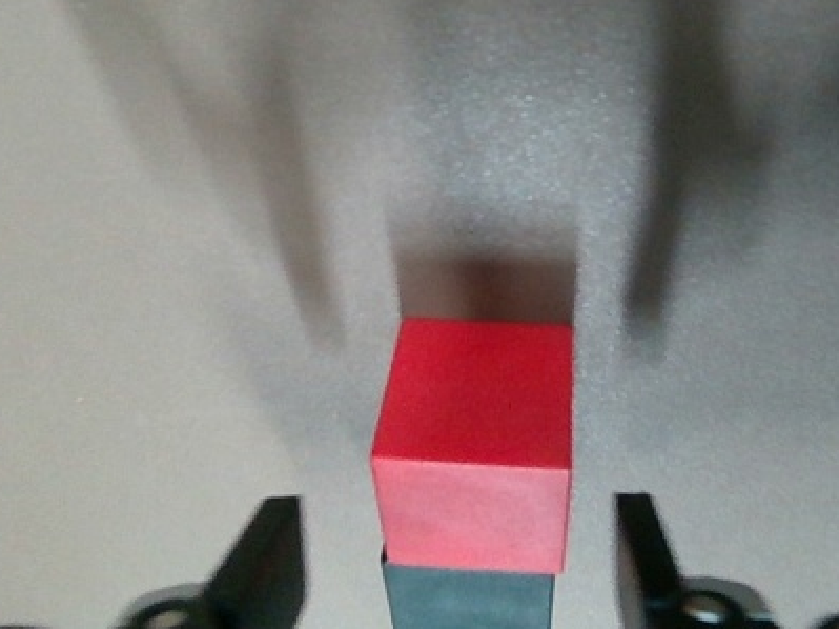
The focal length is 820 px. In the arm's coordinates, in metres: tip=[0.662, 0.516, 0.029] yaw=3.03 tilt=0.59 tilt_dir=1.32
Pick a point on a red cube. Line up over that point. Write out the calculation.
Red cube: at (469, 430)
Where the gripper would land: (458, 528)
Gap right in the image ≈ 0.003 m
Gap up in the image ≈ 0.029 m
Image right, in the arm's axes = (cos(yaw), sin(yaw)) = (cos(3.03), sin(3.03)) = (-0.994, 0.111)
Image up, in the arm's axes = (-sin(yaw), cos(yaw)) = (-0.111, -0.994)
Move = gap right × image right + gap up × image up = 0.003 × (-0.994, 0.111) + 0.029 × (-0.111, -0.994) = (-0.006, -0.028) m
New position = tip + move = (0.662, 0.516) + (-0.006, -0.028) = (0.656, 0.488) m
Distance to move = √((-0.006)² + (-0.028)²) = 0.029 m
Lined up already (within 0.02 m)? 0.029 ≥ 0.02, so no
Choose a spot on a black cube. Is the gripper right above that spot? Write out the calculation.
Black cube: at (469, 604)
Where the gripper would land: (458, 528)
Gap right in the image ≈ 0.002 m
Gap up in the image ≈ -0.018 m
Image right, in the arm's axes = (cos(yaw), sin(yaw)) = (cos(3.03), sin(3.03)) = (-0.994, 0.111)
Image up, in the arm's axes = (-sin(yaw), cos(yaw)) = (-0.111, -0.994)
Move = gap right × image right + gap up × image up = 0.002 × (-0.994, 0.111) + (-0.018) × (-0.111, -0.994) = (0.000, 0.018) m
New position = tip + move = (0.662, 0.516) + (0.000, 0.018) = (0.662, 0.534) m
Distance to move = √(0.000² + 0.018²) = 0.018 m
Lined up (within 0.02 m)? 0.018 < 0.02, so yes
